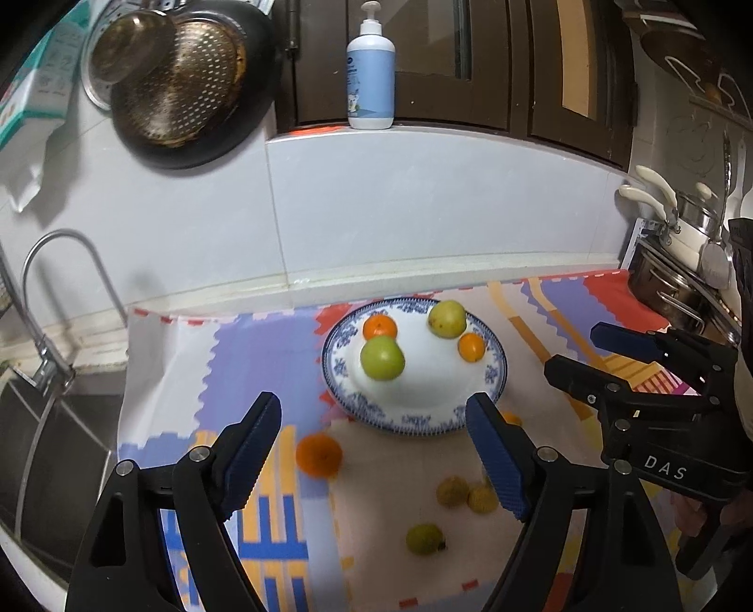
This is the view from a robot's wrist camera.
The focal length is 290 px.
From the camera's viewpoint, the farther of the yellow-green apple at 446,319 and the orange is the yellow-green apple.
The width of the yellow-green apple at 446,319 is 5 cm.
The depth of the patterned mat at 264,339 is 36 cm.
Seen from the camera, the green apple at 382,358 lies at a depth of 29 cm.
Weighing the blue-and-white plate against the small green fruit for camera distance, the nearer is the small green fruit.
